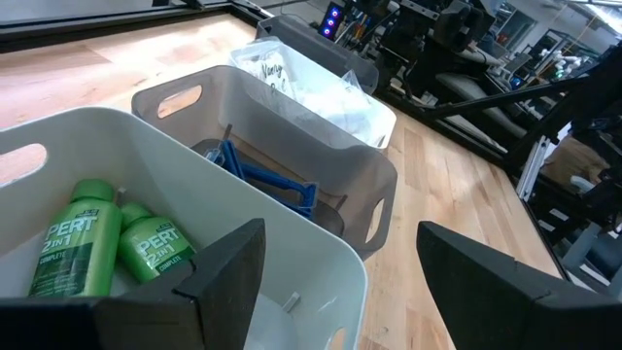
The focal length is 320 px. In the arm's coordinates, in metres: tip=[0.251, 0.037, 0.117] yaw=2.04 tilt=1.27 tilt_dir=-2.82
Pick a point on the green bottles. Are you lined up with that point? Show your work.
Green bottles: at (77, 243)
Going straight down, the gripper lands: below the image
Offset right in the image ≈ -0.111 m
Offset up in the image ≈ 0.048 m
Image right, in the arm's axes = (cos(yaw), sin(yaw)) = (cos(2.04), sin(2.04)) = (-0.452, 0.892)
Image up, in the arm's axes = (-sin(yaw), cos(yaw)) = (-0.892, -0.452)
Move = offset right * image right + offset up * image up = -0.111 * (-0.452, 0.892) + 0.048 * (-0.892, -0.452) = (0.007, -0.121) m
New position = tip + move = (0.251, 0.037) + (0.007, -0.121) = (0.258, -0.084) m
Length of the move = sqrt(0.007^2 + (-0.121)^2) = 0.121 m
Lined up (within 0.02 m)? 0.121 >= 0.02, so no
